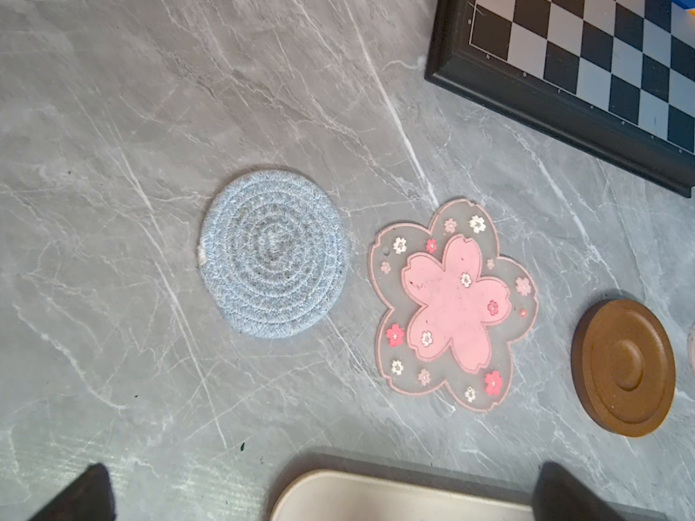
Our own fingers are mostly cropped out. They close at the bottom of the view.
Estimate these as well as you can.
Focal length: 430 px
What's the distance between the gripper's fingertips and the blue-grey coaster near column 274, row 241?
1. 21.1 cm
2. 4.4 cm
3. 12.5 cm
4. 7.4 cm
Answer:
1
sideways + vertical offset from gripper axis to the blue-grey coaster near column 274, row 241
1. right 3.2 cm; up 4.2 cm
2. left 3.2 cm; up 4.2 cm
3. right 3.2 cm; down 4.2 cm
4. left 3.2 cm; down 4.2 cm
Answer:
4
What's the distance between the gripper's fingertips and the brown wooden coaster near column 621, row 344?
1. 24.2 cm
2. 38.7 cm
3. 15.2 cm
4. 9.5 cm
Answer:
2
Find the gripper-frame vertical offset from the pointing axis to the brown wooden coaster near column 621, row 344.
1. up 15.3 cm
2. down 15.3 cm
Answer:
2
